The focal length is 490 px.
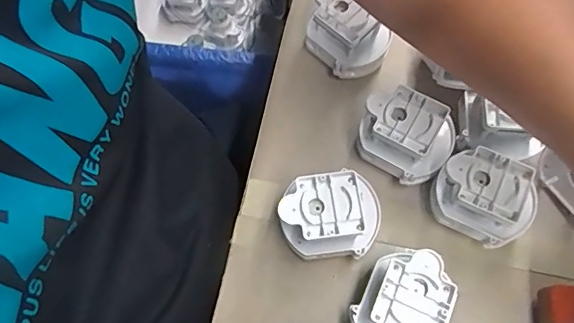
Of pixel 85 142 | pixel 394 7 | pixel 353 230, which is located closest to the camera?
pixel 85 142

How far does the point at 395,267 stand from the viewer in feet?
1.05

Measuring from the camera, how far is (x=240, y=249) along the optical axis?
1.220 ft

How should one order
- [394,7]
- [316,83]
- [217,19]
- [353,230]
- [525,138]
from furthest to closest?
1. [217,19]
2. [316,83]
3. [525,138]
4. [353,230]
5. [394,7]

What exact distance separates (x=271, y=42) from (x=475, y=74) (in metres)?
0.49

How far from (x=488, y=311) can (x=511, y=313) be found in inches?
0.68

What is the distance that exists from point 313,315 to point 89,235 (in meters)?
0.17

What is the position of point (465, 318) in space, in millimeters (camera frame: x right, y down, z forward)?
(125, 110, 344)

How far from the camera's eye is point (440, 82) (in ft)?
1.29

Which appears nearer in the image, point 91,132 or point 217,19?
point 91,132

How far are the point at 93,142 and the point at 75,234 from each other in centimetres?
4.9

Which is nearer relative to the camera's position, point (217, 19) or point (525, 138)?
point (525, 138)

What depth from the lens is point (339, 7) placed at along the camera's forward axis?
39.2 centimetres

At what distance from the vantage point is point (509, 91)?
10.15 inches

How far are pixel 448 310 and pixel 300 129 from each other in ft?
0.60

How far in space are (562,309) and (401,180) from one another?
0.441 ft

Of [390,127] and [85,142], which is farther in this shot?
[390,127]

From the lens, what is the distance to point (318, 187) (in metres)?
0.34

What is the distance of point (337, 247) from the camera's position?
0.34m

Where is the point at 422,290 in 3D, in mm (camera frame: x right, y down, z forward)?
(86, 83, 313)

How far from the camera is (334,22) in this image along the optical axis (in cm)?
38.4

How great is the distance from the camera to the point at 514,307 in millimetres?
353

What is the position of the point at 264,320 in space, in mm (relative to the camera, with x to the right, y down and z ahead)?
(-16, 115, 352)
